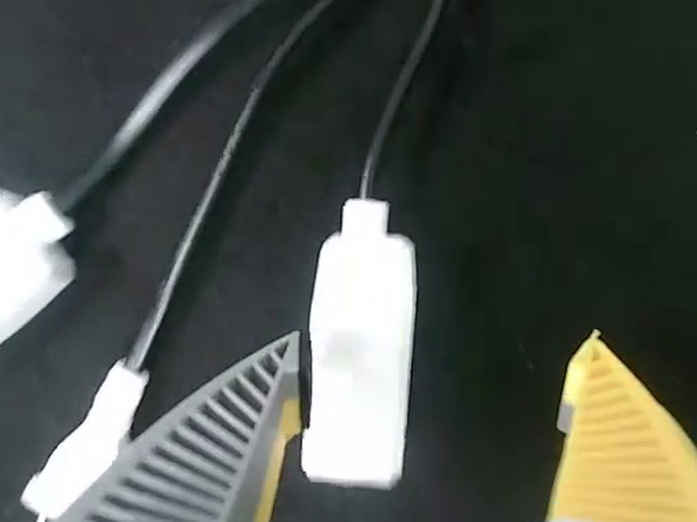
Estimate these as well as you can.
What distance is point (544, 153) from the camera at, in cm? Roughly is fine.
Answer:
15
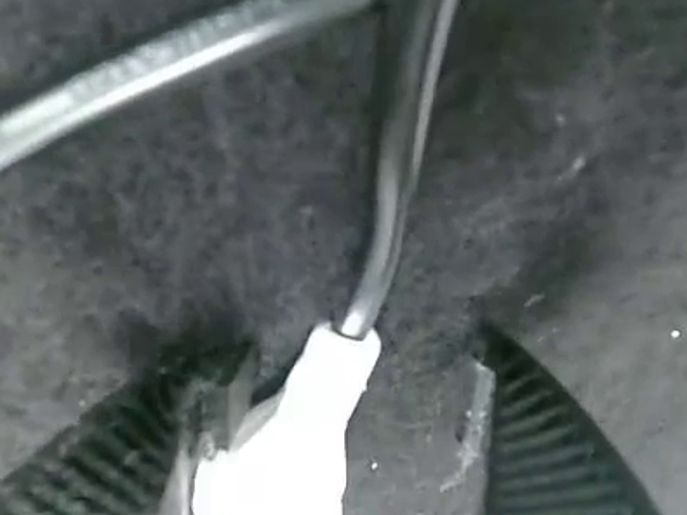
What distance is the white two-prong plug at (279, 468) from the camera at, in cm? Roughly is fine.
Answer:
13
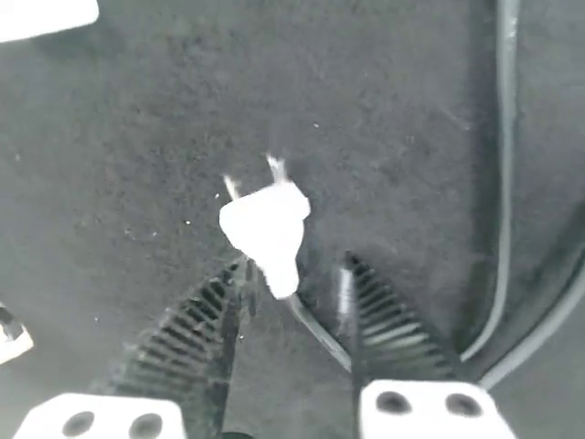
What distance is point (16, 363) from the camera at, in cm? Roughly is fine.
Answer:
23
